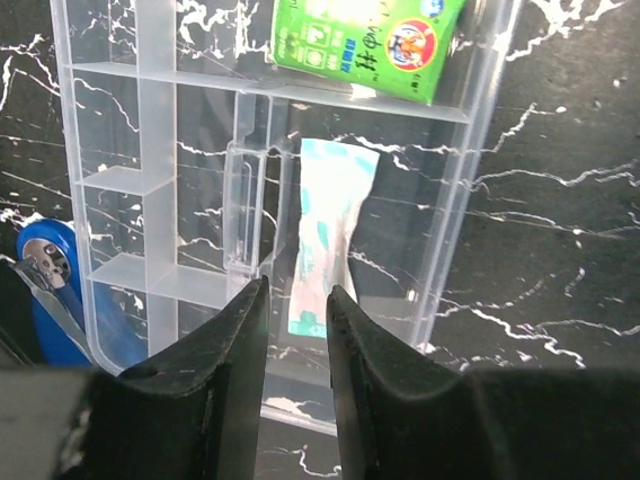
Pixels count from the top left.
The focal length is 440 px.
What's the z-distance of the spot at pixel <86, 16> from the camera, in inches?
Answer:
~6.9 in.
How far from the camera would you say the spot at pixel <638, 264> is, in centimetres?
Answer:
~17.4 cm.
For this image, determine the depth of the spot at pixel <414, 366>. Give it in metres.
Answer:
~0.080 m.
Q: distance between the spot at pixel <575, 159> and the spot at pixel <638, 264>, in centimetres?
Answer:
~5.0 cm.
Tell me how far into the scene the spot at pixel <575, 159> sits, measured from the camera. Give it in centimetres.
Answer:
~16.3 cm.
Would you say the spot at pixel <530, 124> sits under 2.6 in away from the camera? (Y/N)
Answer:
N.
